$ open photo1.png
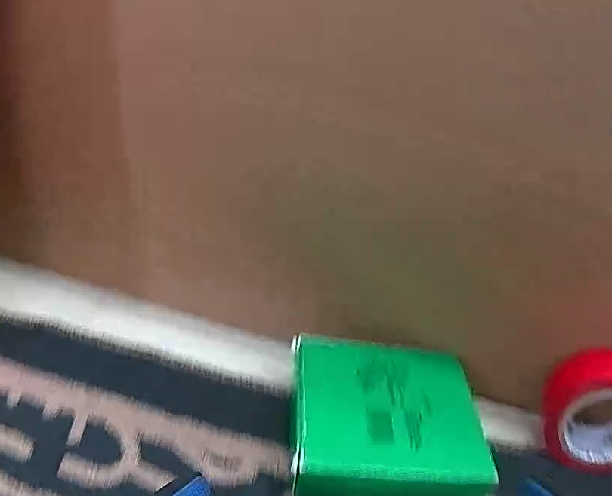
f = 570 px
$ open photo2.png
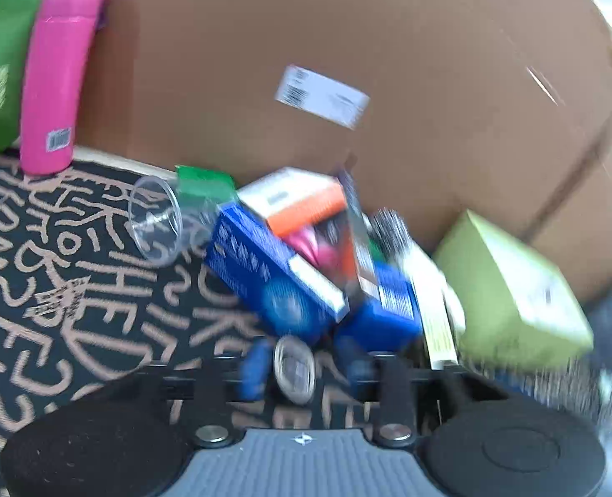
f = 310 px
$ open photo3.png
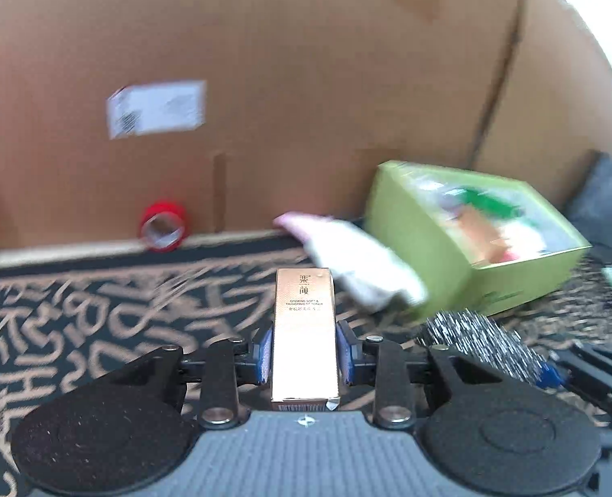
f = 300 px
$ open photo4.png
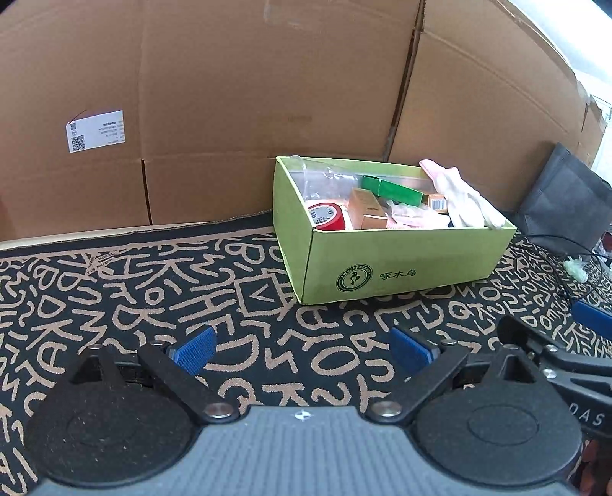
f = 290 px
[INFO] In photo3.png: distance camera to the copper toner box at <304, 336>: 128 mm
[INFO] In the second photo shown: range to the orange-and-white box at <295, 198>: 240 mm
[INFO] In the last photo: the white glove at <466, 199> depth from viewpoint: 358 mm
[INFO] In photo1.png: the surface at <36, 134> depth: 193 mm
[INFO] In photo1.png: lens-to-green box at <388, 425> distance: 163 mm
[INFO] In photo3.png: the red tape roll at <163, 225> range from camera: 268 mm
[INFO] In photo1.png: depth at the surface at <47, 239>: 218 mm
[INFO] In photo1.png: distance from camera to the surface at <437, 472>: 149 mm
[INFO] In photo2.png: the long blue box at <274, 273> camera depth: 212 mm
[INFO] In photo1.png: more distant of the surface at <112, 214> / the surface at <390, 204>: the surface at <112, 214>
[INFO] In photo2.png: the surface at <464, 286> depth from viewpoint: 329 mm
